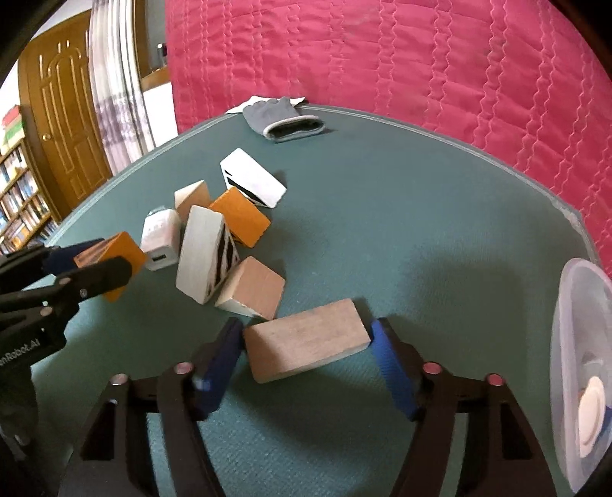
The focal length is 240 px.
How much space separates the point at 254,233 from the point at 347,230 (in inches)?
2.70

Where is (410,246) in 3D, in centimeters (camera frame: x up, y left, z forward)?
(1.0, -7.7, 16.3)

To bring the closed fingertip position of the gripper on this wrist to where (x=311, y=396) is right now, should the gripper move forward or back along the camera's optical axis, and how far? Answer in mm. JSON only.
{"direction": "back", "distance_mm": 27}

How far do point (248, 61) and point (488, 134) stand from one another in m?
0.547

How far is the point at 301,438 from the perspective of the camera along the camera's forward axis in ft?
0.289

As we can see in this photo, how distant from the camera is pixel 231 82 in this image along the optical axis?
1.528 feet

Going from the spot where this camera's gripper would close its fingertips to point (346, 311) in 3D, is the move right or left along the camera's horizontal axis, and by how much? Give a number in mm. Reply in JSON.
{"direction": "right", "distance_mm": 19}

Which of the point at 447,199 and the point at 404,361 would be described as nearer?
the point at 404,361

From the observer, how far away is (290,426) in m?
0.092

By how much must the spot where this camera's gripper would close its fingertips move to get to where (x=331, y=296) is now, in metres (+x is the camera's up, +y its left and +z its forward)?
(0.014, -0.014, 0.010)

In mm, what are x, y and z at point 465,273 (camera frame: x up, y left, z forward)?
(-11, -117, 145)

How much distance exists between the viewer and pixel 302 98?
41.6cm

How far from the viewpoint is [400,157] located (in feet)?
0.837

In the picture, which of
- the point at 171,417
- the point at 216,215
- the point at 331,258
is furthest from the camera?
the point at 331,258

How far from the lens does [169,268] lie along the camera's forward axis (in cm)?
15.6

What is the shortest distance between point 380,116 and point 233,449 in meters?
0.492

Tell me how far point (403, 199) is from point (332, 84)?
347 mm

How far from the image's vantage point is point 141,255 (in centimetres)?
12.6

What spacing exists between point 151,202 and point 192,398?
0.234 m

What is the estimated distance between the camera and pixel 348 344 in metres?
0.107

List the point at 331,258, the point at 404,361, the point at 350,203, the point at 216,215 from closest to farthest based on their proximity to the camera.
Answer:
the point at 404,361 < the point at 216,215 < the point at 331,258 < the point at 350,203

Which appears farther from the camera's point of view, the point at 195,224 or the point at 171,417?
the point at 195,224

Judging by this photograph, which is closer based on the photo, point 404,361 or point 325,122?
point 404,361

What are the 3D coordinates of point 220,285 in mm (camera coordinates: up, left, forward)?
(-17, 55, 144)

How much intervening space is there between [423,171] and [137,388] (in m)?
0.302

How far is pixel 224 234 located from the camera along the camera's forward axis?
13.2 cm

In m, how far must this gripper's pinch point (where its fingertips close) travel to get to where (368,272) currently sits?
0.052
